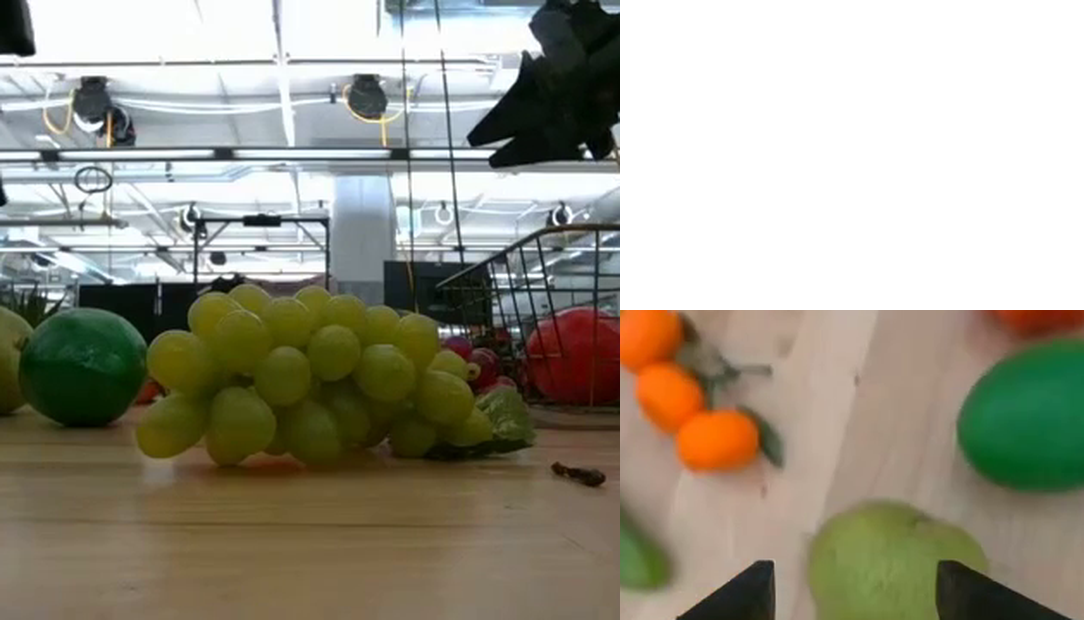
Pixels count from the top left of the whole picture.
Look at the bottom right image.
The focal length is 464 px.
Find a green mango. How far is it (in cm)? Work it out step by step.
Location: (1060, 414)
Opposite edges: (1058, 340), (1058, 490)
Span in the image = 490 - 340 = 150 px
Physical span ≈ 6.5 cm
Depth = focal length × physical span / span in the image = 464 × 6.5 / 150 = 20.1 cm
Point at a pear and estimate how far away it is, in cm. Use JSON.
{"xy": [884, 589], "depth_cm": 17.7}
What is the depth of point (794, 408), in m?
0.274
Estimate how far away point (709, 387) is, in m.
0.278
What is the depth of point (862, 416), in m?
0.265
